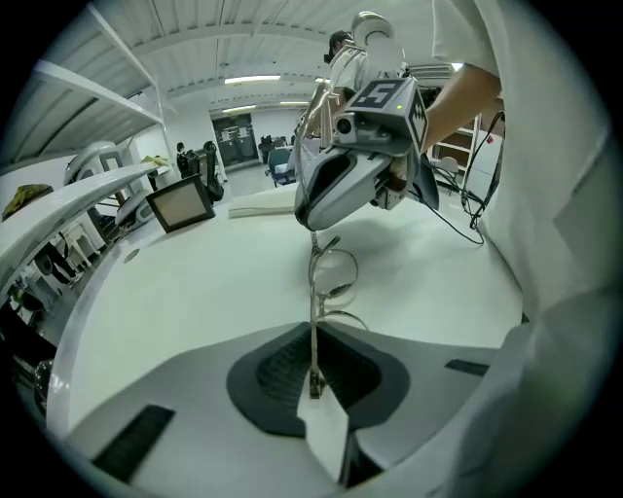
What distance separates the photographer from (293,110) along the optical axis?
147.27 inches

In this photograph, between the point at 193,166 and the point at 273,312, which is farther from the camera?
the point at 193,166

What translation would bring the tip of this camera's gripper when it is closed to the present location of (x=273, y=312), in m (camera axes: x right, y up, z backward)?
(-0.046, -0.014, -0.029)

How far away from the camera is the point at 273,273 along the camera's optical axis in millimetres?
180

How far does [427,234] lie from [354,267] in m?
0.16

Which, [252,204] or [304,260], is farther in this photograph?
[252,204]

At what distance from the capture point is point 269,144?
4022mm

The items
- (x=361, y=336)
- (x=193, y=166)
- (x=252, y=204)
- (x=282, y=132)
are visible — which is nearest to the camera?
(x=361, y=336)

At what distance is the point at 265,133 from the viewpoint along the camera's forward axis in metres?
3.86

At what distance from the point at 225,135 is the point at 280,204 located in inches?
205.08

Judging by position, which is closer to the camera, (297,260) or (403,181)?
(403,181)

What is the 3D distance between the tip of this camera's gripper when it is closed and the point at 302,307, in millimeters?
37

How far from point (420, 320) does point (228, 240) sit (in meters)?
0.30

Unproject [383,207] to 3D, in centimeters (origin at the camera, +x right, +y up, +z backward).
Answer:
(10.0, 5.4, -18.7)

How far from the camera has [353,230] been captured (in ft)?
0.78

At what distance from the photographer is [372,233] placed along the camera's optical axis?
227mm

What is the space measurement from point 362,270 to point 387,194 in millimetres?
102

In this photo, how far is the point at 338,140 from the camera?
15.5cm

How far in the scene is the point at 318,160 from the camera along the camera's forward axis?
16.3cm

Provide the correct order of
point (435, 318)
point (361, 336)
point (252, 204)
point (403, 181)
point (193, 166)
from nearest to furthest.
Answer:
point (361, 336) → point (435, 318) → point (403, 181) → point (252, 204) → point (193, 166)

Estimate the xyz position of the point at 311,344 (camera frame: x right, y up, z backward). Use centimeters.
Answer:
(0.1, -7.2, -9.5)

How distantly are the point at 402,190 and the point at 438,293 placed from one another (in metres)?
0.13

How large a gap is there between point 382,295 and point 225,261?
0.21 metres

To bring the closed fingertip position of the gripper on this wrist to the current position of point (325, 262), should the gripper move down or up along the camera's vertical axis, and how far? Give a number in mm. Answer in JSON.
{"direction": "up", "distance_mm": 33}

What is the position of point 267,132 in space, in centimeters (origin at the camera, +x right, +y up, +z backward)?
(-136.5, 360.3, -386.1)

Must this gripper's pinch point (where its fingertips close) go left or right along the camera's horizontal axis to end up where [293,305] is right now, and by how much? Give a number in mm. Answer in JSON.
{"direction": "left", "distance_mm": 25}

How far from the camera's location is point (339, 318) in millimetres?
131
